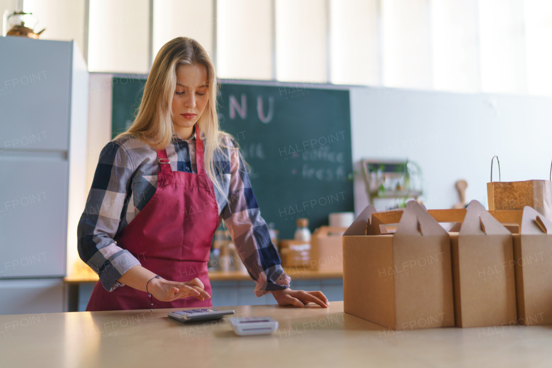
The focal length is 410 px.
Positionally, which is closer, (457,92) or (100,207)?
(100,207)

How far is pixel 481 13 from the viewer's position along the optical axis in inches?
128

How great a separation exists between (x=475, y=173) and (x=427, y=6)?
4.37ft

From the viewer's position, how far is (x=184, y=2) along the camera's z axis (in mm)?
2742

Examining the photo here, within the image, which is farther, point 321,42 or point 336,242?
point 321,42

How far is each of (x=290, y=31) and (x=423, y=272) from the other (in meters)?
2.54

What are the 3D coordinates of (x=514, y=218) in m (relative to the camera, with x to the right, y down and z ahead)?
(0.47, 0.07, 0.80)

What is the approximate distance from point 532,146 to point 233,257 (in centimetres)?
247

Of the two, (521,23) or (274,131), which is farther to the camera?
(521,23)

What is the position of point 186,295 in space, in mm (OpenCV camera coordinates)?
(-169, 212, 778)

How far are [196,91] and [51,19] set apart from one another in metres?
1.94

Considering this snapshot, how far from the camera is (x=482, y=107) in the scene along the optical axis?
313 cm

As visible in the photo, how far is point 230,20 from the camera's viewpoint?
2.81 metres

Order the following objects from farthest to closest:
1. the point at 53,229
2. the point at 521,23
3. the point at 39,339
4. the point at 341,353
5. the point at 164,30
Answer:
the point at 521,23
the point at 164,30
the point at 53,229
the point at 39,339
the point at 341,353

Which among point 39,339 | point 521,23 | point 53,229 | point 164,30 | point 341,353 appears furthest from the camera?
point 521,23

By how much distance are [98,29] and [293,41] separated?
4.23 feet

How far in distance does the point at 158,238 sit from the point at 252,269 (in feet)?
0.87

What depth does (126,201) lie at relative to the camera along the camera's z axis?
111cm

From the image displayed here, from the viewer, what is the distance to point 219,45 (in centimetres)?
280

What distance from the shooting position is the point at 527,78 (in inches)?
129

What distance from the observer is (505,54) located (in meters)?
3.26

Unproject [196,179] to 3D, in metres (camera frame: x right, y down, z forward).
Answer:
(-0.23, -0.01, 1.18)

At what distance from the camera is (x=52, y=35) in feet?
8.31
